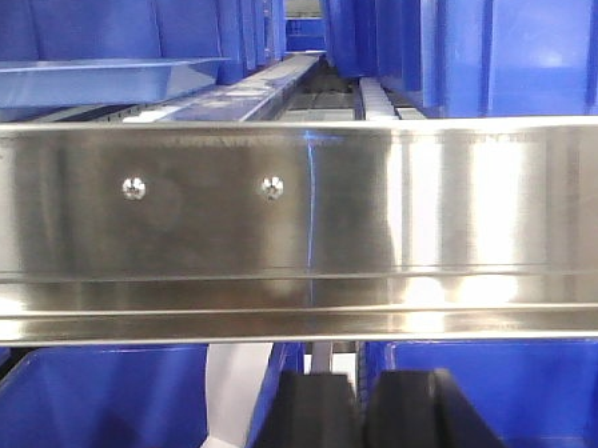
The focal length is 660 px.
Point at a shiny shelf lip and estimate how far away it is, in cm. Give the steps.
Pixel: (359, 224)
Edges: (357, 125), (360, 333)
Size in pixels = √((360 - 357)² + (333 - 125)²) = 208 px
Actual size ≈ 9.2 cm
Distance = focal length · actual size / size in pixels = 660 · 9.2 / 208 = 29.2 cm
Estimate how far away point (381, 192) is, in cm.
27.5
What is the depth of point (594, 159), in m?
0.271
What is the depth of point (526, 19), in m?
0.334
